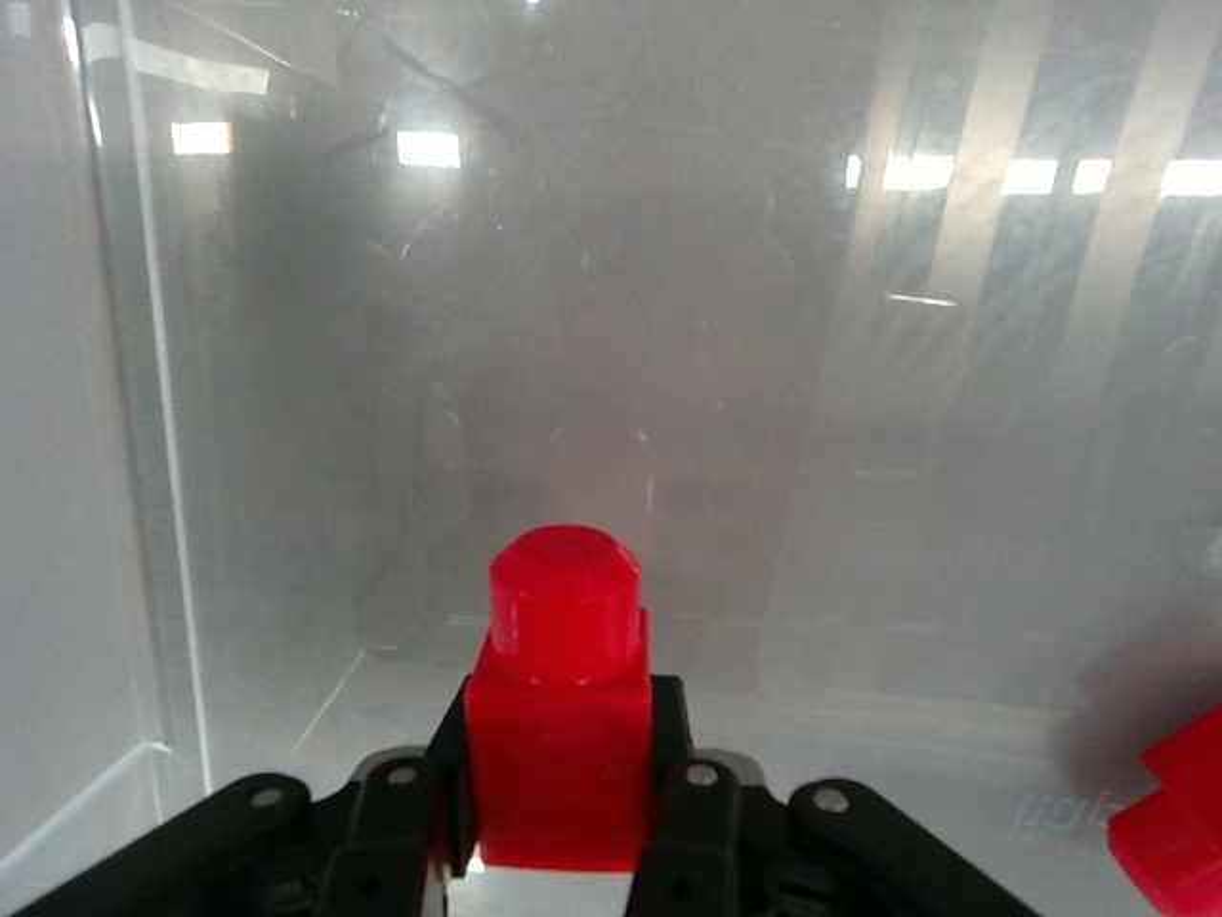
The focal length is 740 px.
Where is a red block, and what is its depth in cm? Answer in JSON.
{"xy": [558, 688], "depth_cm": 12.4}
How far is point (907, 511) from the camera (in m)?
0.166
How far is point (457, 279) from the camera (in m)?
0.155
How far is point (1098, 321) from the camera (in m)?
0.150
